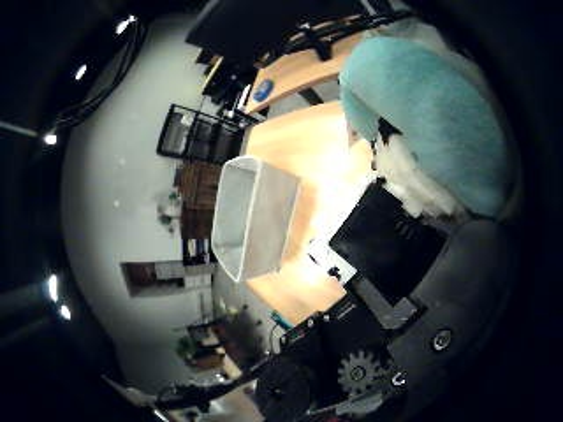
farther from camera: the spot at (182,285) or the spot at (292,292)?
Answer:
The spot at (182,285) lies farther out.
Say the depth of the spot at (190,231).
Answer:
Its depth is about 204cm.
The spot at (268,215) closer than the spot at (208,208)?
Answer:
Yes
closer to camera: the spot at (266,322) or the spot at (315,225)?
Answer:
The spot at (315,225) is closer.
